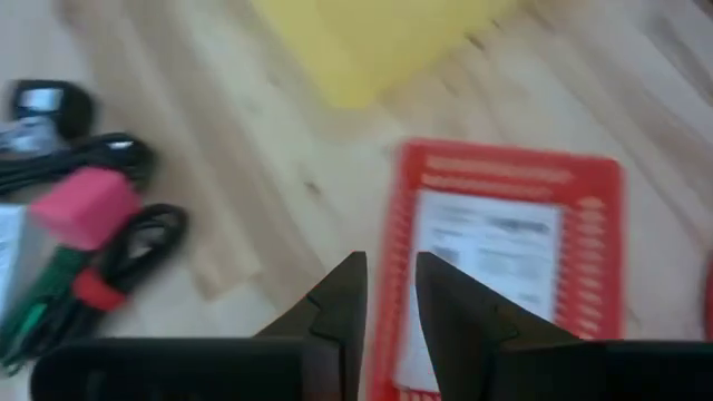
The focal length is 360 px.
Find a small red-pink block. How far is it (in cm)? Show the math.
Pixel: (90, 204)
Edge pixels: (65, 179), (110, 237)
Apparent span = √((110 − 65)² + (237 − 179)²) = 73 px
True span ≈ 4.6 cm
Depth = focal length × true span ÷ apparent span = 360 × 4.6 ÷ 73 = 22.7 cm
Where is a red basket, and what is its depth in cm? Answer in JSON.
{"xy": [573, 182], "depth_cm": 19.5}
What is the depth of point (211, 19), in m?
0.283
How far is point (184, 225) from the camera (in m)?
0.245
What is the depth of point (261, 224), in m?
0.247
